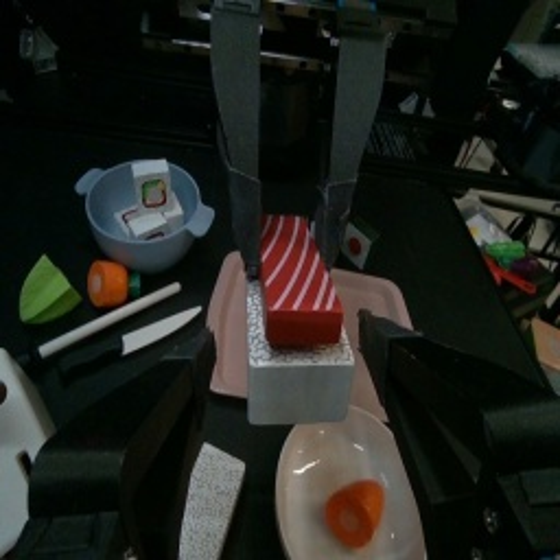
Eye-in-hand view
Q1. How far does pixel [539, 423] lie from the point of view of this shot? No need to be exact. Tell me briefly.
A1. Estimated at 7 centimeters.

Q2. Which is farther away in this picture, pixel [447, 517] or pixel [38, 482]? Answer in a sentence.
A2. Pixel [447, 517] is deeper.

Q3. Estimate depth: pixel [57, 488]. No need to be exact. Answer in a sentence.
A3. The camera is 7 centimeters from pixel [57, 488].

